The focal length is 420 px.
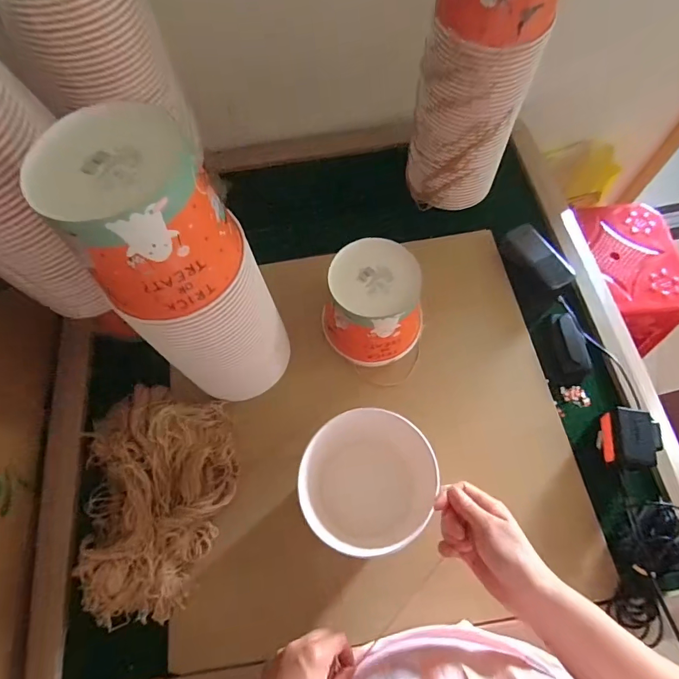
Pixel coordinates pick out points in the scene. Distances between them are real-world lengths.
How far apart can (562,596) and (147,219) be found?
454mm

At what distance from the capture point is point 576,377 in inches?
26.32

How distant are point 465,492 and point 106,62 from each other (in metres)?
0.64

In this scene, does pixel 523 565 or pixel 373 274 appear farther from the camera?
pixel 373 274

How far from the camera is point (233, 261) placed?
17.05 inches

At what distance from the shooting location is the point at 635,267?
0.94 metres

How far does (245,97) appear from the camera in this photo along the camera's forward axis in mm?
839

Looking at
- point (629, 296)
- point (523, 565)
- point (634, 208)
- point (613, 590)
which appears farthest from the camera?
point (634, 208)

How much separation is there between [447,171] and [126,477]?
2.325 feet

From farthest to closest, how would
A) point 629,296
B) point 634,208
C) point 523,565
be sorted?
point 634,208 → point 629,296 → point 523,565

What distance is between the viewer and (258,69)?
826mm

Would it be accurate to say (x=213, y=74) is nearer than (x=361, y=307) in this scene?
No

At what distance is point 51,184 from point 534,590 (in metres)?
0.51

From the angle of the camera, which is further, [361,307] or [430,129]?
[430,129]

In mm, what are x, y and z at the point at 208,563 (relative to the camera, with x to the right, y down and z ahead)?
(-182, 311, 587)

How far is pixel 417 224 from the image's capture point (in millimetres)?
932

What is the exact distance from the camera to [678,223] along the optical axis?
1.87 meters

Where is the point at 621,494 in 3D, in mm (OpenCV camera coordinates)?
(381, 209, 570)

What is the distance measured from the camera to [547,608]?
0.35m

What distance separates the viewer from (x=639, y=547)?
1.750 feet

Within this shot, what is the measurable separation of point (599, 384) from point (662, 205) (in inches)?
84.19

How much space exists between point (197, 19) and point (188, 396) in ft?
2.18

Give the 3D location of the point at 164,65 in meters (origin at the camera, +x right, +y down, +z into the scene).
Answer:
(-0.236, -0.371, 0.574)
